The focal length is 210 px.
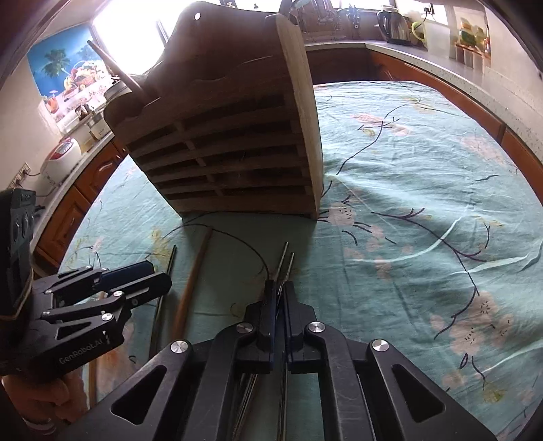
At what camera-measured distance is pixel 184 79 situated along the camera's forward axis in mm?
77

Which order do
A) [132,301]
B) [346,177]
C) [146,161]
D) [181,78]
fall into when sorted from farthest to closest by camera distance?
1. [346,177]
2. [146,161]
3. [132,301]
4. [181,78]

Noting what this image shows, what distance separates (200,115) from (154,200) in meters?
0.17

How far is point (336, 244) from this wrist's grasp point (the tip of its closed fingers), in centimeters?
4.8

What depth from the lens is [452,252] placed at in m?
0.10

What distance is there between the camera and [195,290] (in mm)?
138

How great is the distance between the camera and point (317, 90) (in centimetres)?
30.7

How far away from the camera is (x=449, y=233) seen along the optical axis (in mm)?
107

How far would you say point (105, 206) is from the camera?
0.28 m

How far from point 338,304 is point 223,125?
11.6cm

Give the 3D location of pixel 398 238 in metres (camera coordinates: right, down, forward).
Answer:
(0.080, 0.004, 0.119)

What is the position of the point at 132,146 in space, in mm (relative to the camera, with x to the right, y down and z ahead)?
(-109, -65, 121)

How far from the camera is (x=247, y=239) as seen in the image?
0.499ft

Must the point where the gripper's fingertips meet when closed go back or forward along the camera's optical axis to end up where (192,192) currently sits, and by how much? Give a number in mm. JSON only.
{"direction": "forward", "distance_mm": 30}

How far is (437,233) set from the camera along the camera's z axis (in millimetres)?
111

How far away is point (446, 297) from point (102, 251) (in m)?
0.35

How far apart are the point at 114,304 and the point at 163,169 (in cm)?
10.3

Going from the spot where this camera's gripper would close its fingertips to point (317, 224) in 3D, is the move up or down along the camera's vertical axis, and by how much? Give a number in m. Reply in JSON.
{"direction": "up", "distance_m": 0.042}

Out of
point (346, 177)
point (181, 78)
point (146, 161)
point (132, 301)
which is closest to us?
point (181, 78)

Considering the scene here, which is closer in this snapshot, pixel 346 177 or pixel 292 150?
pixel 292 150

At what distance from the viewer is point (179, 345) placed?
6.5 centimetres

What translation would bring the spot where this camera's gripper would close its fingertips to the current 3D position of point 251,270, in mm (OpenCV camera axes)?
(-17, -11, 7)

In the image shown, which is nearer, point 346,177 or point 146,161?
point 146,161

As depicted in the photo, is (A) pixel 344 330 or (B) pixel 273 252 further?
(B) pixel 273 252

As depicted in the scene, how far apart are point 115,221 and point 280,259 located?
25.6cm

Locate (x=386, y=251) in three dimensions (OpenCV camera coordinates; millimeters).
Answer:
(69, 12, 117)

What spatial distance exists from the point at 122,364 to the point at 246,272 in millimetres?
137
